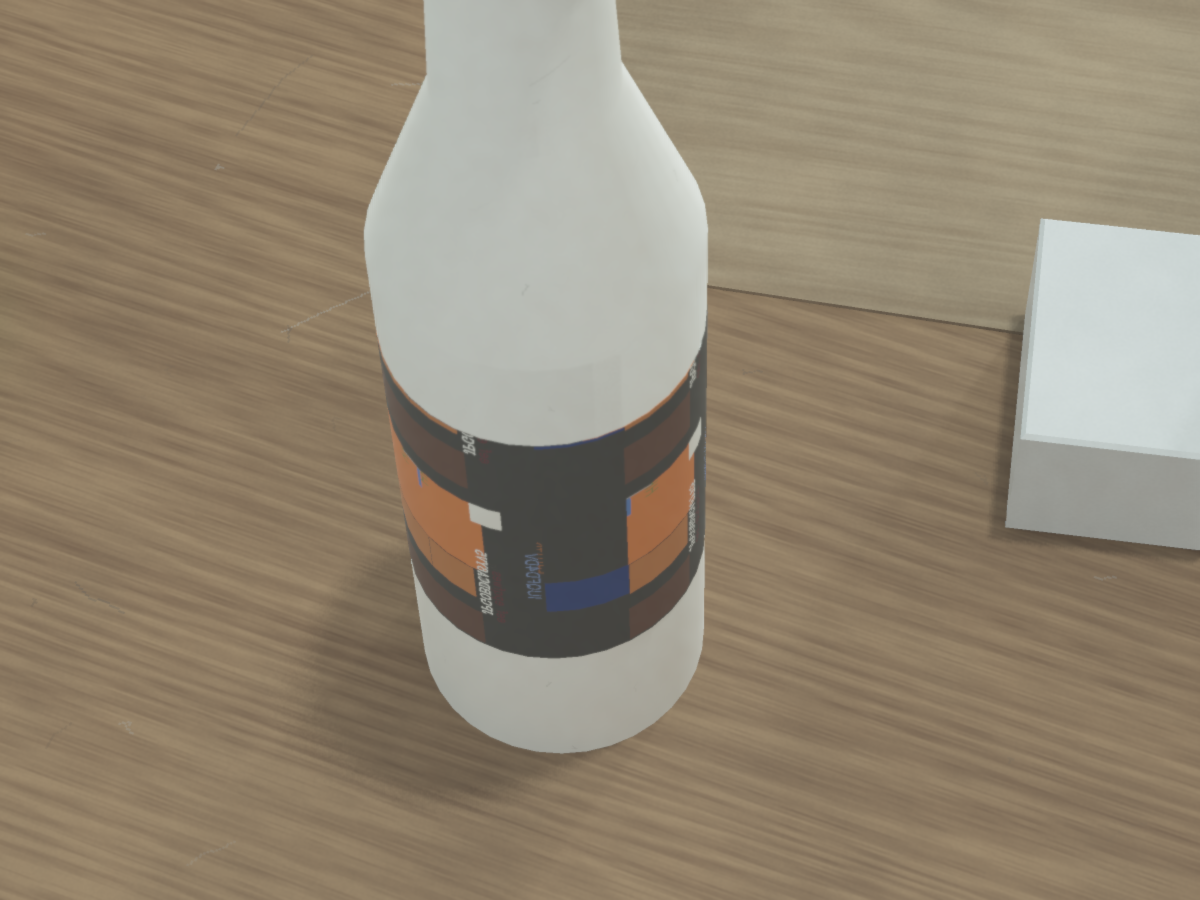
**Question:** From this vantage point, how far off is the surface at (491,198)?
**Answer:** Close to 467 mm.

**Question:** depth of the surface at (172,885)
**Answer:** Looks like 586 mm.

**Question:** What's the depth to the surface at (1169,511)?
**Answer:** Roughly 611 mm.

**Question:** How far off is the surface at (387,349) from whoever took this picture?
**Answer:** 509 mm.

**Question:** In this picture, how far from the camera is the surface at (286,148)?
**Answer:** It's about 693 mm away.

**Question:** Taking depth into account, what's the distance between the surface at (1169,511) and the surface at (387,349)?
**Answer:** I'd say 191 mm.

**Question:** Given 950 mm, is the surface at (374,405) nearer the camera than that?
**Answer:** yes

